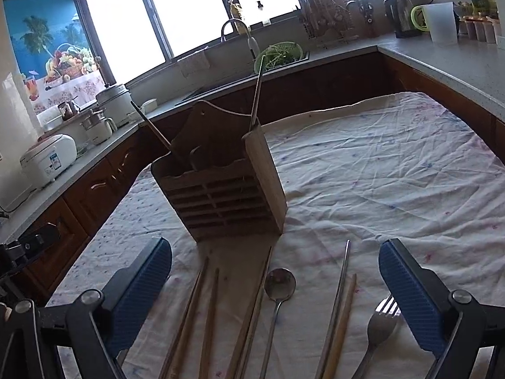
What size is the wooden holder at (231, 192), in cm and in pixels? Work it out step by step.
Actual size ≈ 18.5 cm
Opposite edges: (192, 110), (237, 235)
Size in the image = √((237 − 192)² + (235 − 110)²) = 133 px
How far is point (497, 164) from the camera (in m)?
0.292
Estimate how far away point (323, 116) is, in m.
0.622
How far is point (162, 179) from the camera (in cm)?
34.9
